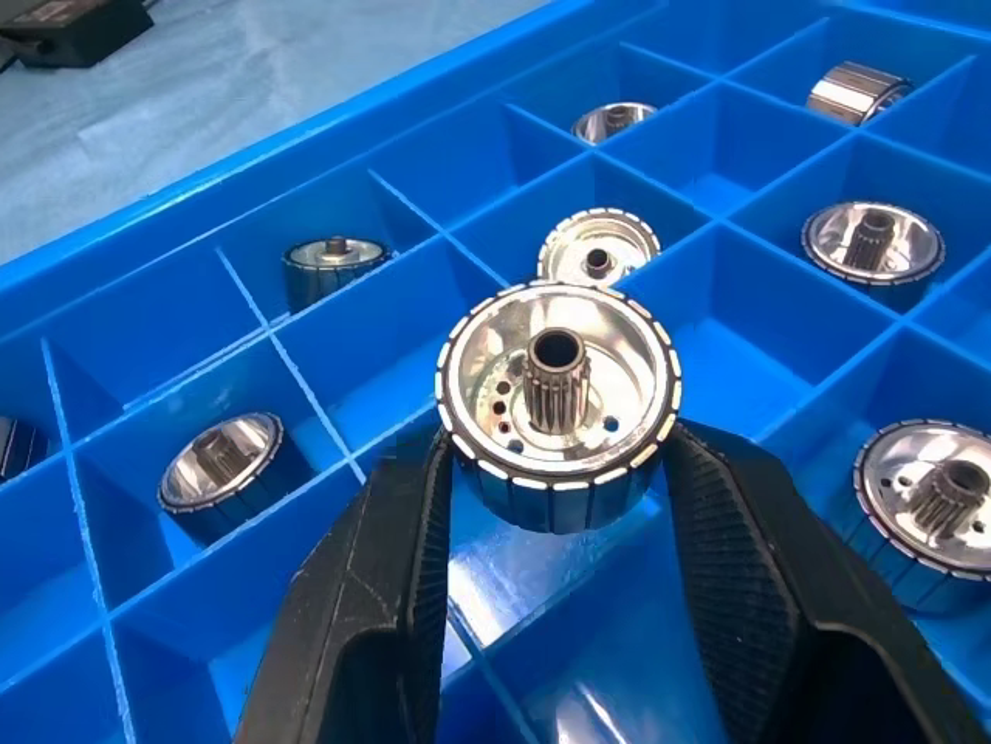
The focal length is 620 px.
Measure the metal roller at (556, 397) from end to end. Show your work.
Actual size ≈ 4.1 cm
Edge pixels: (538, 529), (572, 286)
Apparent size = sqrt((572 - 538)^2 + (529 - 286)^2) = 245 px
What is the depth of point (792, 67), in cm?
21.5
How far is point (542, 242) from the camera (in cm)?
20.1
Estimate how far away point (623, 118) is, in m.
0.22
